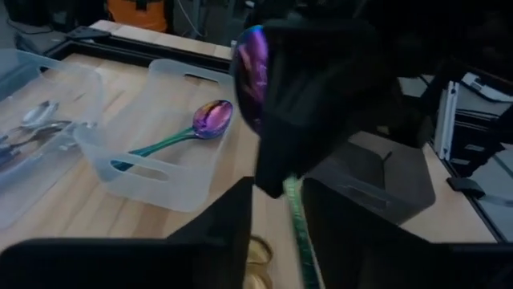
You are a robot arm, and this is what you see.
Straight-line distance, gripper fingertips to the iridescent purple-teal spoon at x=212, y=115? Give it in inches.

11.2 in.

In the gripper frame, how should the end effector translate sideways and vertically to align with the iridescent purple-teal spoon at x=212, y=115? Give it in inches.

3.0 in left and 1.1 in down.

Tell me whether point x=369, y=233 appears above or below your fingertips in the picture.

Below.

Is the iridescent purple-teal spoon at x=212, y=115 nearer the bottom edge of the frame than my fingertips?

No.

